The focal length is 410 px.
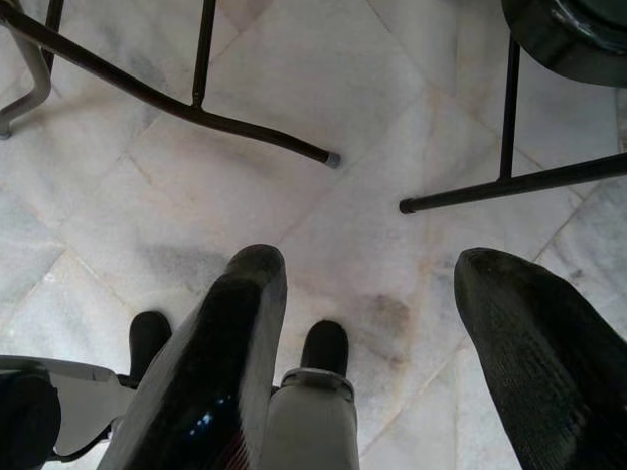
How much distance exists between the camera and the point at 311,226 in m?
0.672

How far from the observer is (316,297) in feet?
2.161

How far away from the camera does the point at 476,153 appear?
0.667 meters

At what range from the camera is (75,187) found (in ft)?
2.338

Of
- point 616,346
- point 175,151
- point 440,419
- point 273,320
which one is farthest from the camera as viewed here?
point 175,151

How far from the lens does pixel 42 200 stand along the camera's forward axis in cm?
71.6

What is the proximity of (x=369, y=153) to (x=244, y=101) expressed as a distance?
0.777 ft

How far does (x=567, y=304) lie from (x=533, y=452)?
26 millimetres

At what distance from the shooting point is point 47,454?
1.131ft

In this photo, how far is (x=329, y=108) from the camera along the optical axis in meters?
0.695

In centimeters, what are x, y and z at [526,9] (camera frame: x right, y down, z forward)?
(14.7, -15.5, 28.0)

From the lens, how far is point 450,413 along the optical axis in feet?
2.052

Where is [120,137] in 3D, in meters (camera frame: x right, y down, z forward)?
(-0.341, -0.172, 0.717)

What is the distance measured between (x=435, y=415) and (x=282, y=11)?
72.3cm

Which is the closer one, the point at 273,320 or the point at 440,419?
the point at 273,320

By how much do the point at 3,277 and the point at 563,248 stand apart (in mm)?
932

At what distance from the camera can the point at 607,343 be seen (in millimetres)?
61

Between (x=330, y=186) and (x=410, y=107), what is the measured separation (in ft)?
0.623

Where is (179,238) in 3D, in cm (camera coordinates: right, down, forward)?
(-22.4, 0.5, 68.4)

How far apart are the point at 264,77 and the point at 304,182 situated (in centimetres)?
20.2

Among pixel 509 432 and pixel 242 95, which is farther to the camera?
pixel 242 95

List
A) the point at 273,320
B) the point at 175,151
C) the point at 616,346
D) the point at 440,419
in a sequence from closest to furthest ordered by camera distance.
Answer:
the point at 616,346 < the point at 273,320 < the point at 440,419 < the point at 175,151

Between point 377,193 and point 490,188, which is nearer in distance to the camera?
point 490,188
